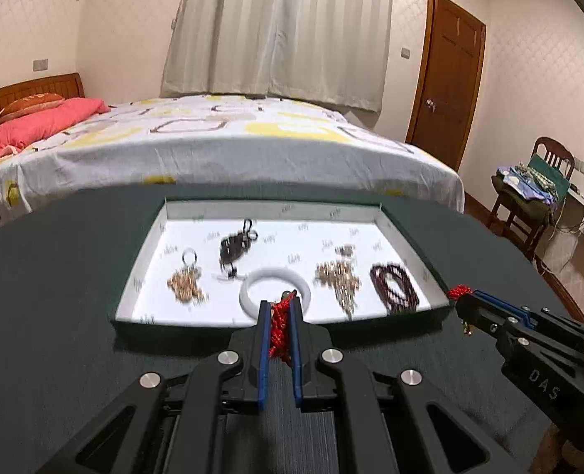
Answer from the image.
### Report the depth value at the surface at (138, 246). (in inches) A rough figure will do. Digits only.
9

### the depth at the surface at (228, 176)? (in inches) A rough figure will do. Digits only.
21

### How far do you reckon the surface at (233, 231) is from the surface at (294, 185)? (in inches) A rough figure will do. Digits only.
10

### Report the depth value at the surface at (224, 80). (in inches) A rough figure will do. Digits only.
59

